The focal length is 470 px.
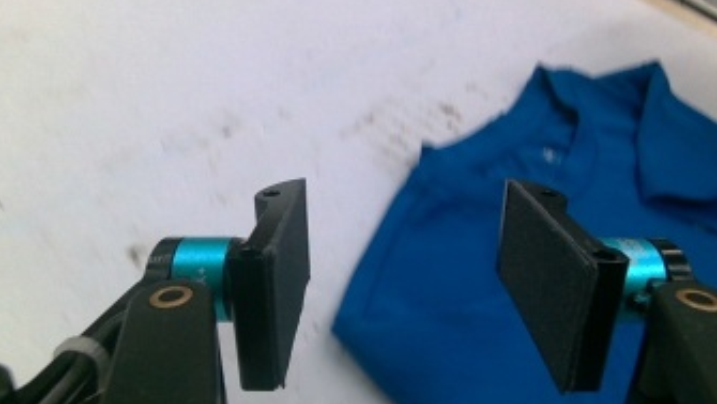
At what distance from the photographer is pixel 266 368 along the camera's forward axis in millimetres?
82

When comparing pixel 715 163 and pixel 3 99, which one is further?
pixel 715 163

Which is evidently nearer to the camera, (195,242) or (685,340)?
(685,340)

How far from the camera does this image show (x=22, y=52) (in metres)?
0.237

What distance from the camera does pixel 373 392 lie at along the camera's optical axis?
162 millimetres

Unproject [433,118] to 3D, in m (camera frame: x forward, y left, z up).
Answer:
(0.266, -0.043, 0.048)

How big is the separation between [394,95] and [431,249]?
0.108 metres

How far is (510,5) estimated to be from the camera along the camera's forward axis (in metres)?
0.380

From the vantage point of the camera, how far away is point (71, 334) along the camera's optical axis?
15.5 cm

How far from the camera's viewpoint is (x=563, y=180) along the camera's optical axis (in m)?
0.246

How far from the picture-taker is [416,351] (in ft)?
0.532

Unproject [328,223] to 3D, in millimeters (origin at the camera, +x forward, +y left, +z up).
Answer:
(205, 13, -9)

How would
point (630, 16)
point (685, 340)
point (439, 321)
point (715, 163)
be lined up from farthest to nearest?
point (630, 16) > point (715, 163) > point (439, 321) > point (685, 340)

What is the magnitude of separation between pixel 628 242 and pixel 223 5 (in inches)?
11.29

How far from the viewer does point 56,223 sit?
18.0cm

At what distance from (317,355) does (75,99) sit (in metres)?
0.170

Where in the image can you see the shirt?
(508,308)

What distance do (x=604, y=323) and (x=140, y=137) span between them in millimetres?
205
